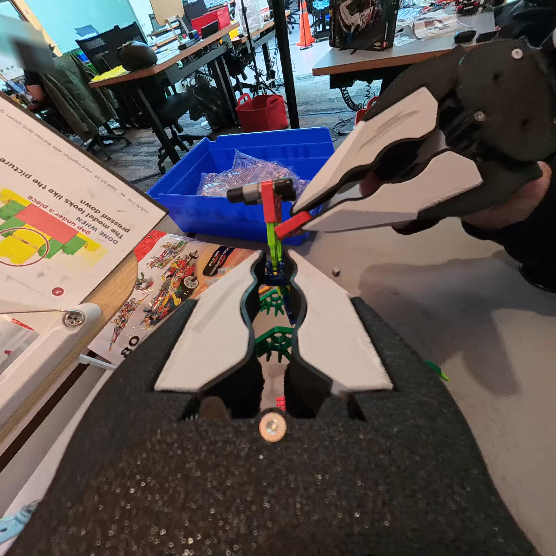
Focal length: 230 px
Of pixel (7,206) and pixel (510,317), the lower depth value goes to pixel (7,206).
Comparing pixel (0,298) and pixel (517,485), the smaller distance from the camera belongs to pixel (0,298).
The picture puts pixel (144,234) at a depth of eight inches.
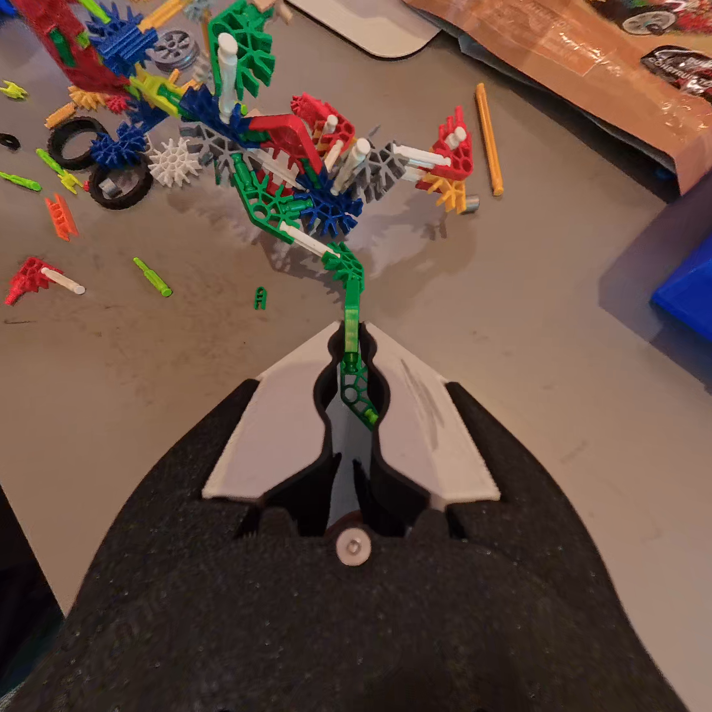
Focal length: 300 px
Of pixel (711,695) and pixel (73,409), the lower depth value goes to pixel (711,695).
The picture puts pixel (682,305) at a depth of five inches.
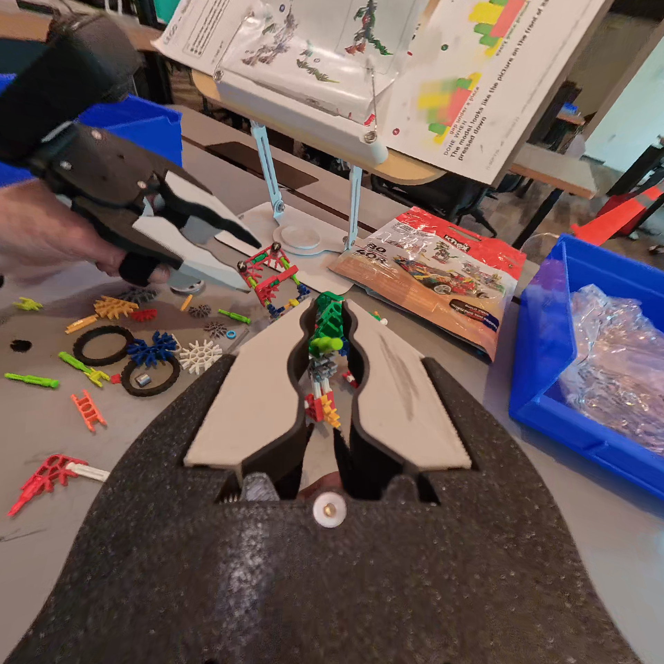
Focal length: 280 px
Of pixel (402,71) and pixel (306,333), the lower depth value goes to pixel (306,333).
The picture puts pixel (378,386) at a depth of three inches.
